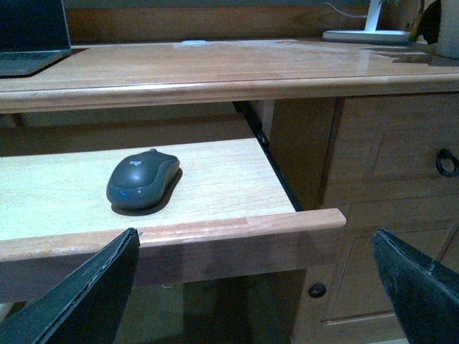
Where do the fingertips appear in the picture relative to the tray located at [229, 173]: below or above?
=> below
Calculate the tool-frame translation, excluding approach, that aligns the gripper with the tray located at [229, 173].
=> left by 0.9 centimeters, then down by 9.0 centimeters
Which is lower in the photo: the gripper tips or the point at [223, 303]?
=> the point at [223, 303]
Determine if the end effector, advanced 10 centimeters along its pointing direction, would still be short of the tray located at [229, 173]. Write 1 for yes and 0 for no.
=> 1
